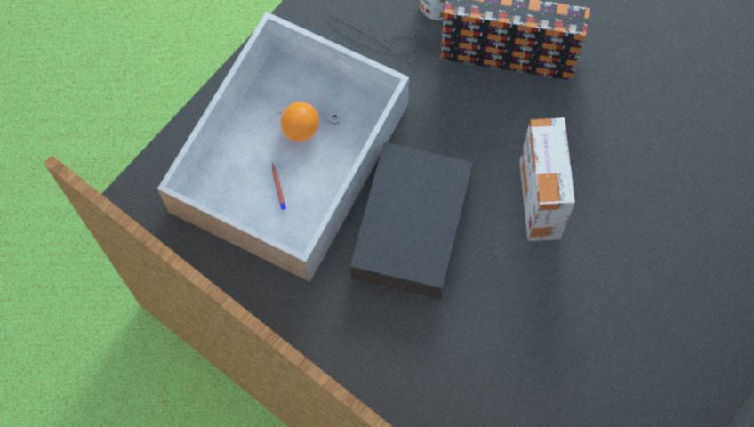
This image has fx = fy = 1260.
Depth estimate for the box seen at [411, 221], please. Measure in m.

2.26

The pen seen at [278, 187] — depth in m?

2.35

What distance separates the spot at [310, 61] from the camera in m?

2.44

